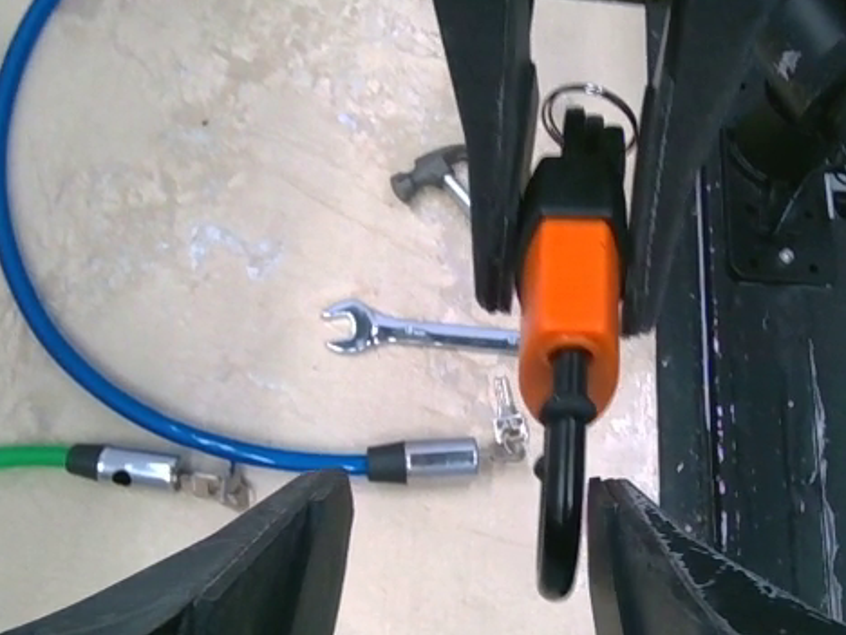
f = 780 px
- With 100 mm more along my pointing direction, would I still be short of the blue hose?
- yep
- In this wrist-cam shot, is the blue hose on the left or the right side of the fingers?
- left
